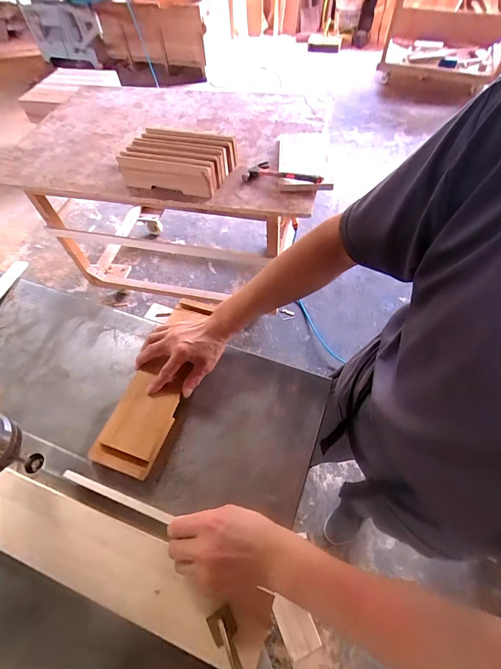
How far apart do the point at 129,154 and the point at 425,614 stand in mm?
1267

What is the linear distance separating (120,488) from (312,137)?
1296 millimetres

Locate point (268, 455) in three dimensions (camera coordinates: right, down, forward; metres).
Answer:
(0.028, 0.187, 0.507)

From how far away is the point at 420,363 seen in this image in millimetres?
357

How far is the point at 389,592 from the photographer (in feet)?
1.082

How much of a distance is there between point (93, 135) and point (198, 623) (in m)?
1.630

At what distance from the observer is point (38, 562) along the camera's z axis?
1.317 feet

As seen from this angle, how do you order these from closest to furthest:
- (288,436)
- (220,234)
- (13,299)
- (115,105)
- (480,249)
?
(480,249) → (288,436) → (13,299) → (115,105) → (220,234)

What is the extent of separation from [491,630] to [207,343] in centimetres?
44.6

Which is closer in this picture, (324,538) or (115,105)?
(324,538)

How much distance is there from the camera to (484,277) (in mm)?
264

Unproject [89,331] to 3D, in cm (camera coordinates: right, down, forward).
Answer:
(-31.5, -0.6, 63.9)

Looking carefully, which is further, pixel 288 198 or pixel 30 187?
pixel 30 187

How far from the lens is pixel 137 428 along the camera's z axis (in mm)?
511

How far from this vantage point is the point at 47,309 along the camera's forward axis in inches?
26.39

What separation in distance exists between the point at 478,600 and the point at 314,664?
58.4 centimetres

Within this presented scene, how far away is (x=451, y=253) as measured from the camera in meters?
0.297

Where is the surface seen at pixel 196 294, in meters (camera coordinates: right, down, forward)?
(-0.276, -0.201, 1.668)

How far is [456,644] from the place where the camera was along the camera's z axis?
11.61 inches

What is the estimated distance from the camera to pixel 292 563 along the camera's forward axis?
13.86 inches

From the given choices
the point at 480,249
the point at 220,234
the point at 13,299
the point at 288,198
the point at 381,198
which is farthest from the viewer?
the point at 220,234

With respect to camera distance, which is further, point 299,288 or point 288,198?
point 288,198

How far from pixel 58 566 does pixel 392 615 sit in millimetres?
381
